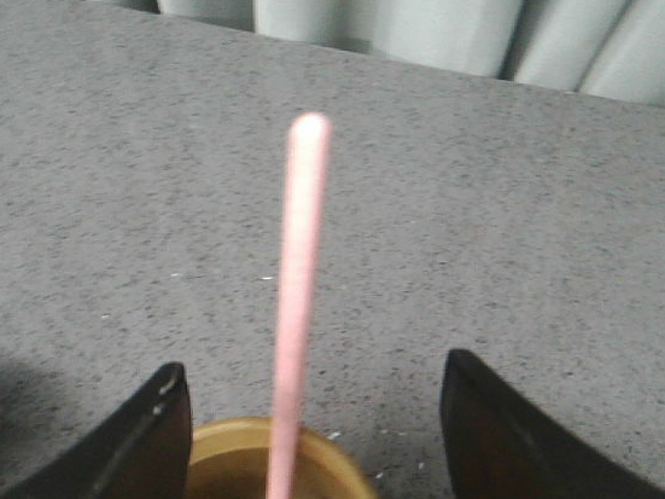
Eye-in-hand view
**Question:** Which is closest to the camera between pixel [427, 442] and pixel [455, 357]?
Options: pixel [455, 357] | pixel [427, 442]
**Answer:** pixel [455, 357]

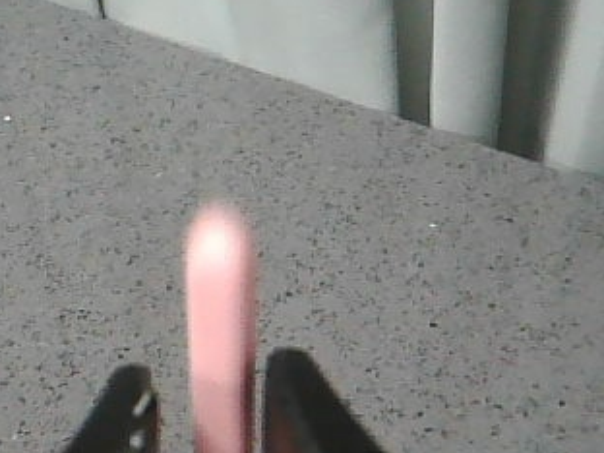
**Question:** Which is closest to the camera between pixel [88, 401] and pixel [175, 97]?
Options: pixel [88, 401] | pixel [175, 97]
**Answer:** pixel [88, 401]

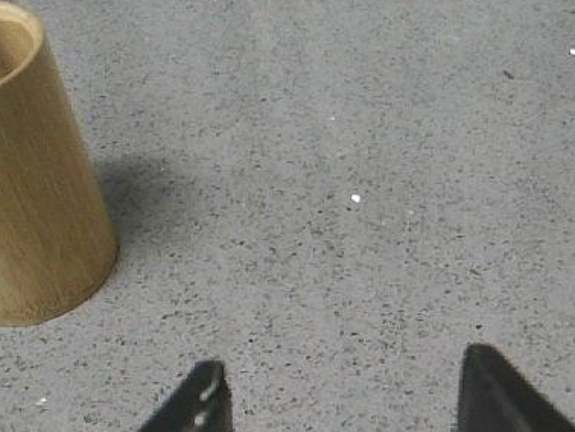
**Question:** Which is closest to the camera between pixel [552, 60] and pixel [447, 339]?
Options: pixel [447, 339] | pixel [552, 60]
**Answer:** pixel [447, 339]

